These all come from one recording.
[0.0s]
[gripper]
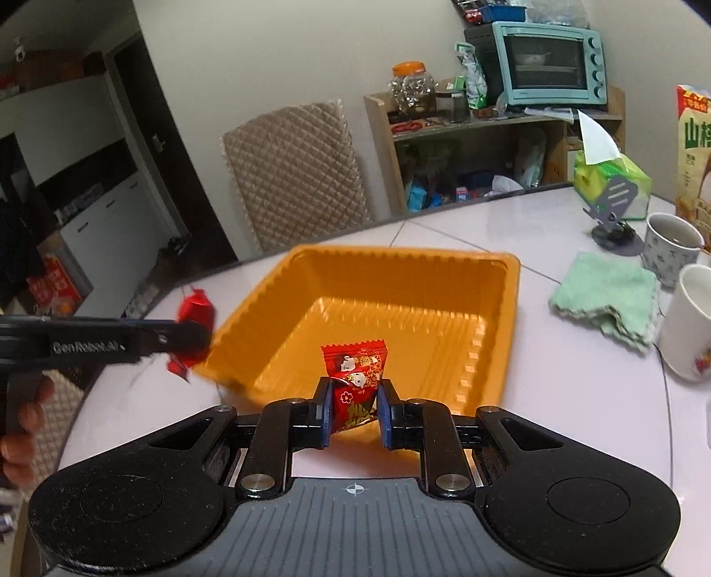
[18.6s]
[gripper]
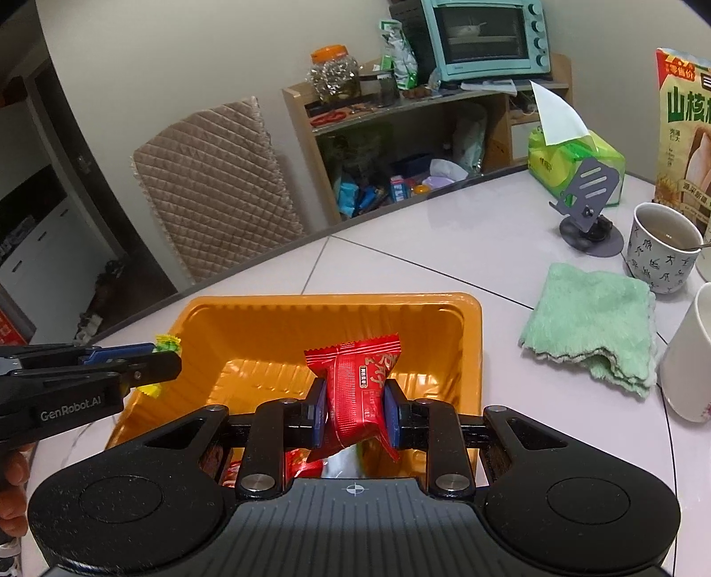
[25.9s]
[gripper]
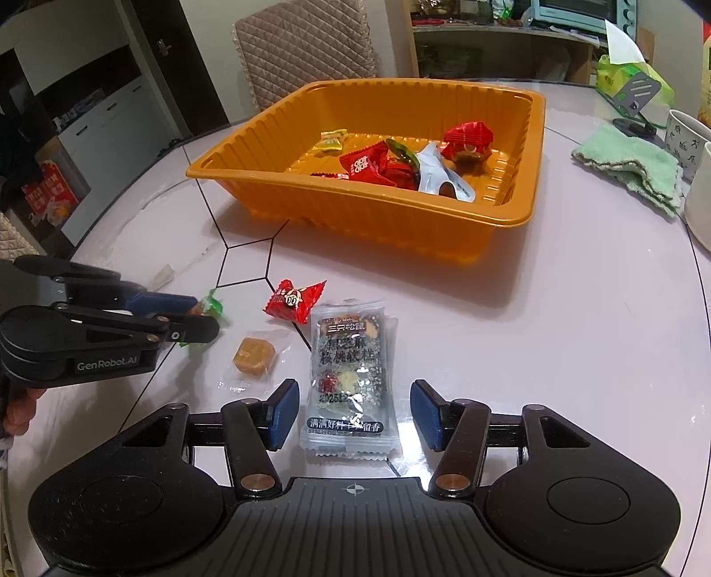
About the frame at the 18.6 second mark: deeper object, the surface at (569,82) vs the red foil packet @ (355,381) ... surface at (569,82)
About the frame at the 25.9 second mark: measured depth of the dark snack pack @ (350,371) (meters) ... 0.161
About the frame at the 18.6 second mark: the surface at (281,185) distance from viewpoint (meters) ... 0.934
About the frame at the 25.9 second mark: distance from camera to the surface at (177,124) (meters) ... 2.447
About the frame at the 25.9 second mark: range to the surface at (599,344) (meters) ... 0.163
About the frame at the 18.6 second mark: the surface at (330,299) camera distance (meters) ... 0.258
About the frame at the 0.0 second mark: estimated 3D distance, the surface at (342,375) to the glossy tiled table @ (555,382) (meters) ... 0.226
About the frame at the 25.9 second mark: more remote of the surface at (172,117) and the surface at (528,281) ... surface at (172,117)
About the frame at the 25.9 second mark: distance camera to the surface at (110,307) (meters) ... 0.185
